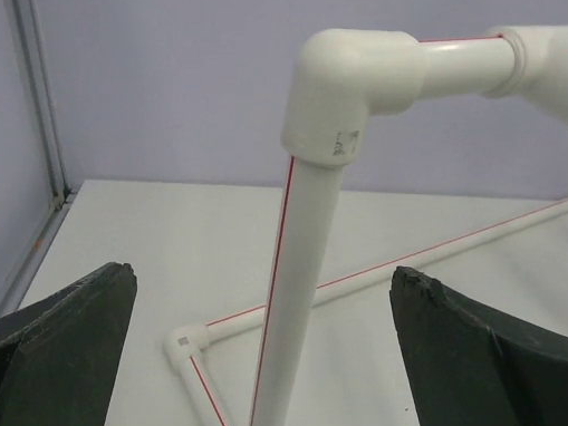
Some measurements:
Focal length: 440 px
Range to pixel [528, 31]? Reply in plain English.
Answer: From the lens, pixel [528, 31] is about 21 cm away.
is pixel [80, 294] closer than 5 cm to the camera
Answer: No.
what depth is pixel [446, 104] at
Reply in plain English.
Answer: Pixel [446, 104] sits 77 cm from the camera.
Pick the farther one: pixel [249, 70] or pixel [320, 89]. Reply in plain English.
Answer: Between pixel [249, 70] and pixel [320, 89], the more distant from the lens is pixel [249, 70].
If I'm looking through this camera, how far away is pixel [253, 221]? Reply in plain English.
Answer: Pixel [253, 221] is at a depth of 72 cm.
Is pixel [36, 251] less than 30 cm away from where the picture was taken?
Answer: No.
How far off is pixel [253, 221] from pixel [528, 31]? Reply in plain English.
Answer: The distance separating pixel [528, 31] and pixel [253, 221] is roughly 55 cm.
